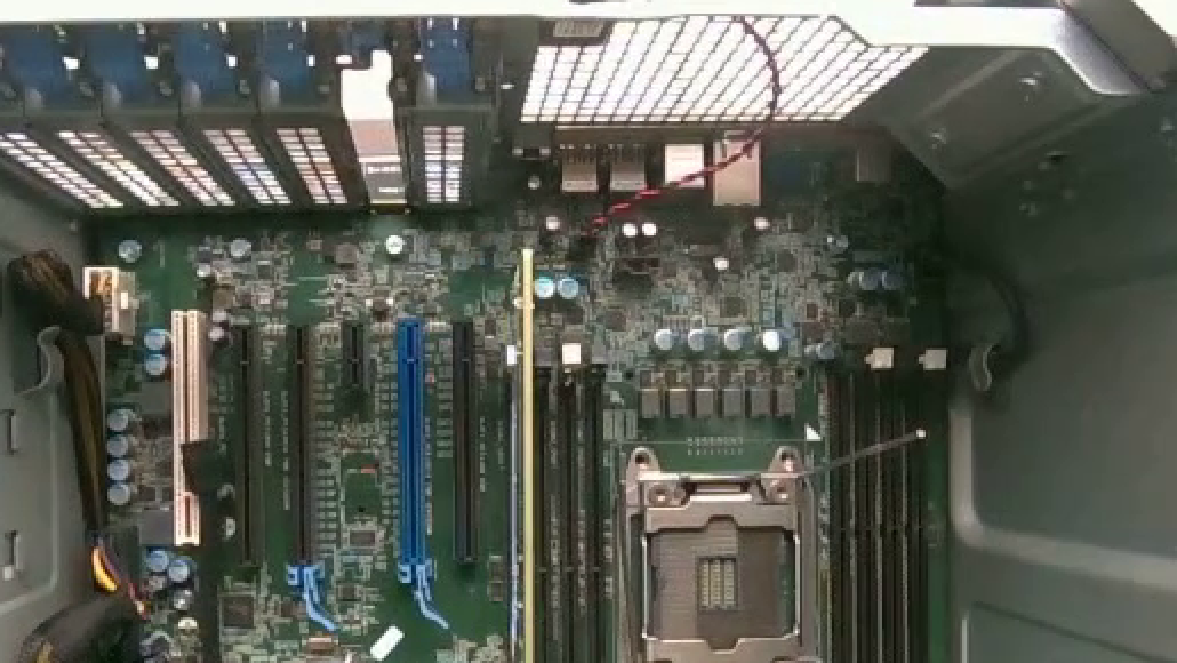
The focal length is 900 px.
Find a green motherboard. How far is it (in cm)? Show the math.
Location: (702, 328)
Edges: (116, 517), (945, 492)
Size in pixels = sqrt((945 - 116)^2 + (517 - 492)^2) = 829 px
Actual size: about 31.7 cm
Depth = focal length * actual size / size in pixels = 900 * 31.7 / 829 = 34.4 cm
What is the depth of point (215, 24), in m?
0.211
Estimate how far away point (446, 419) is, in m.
0.341
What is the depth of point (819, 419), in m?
0.345
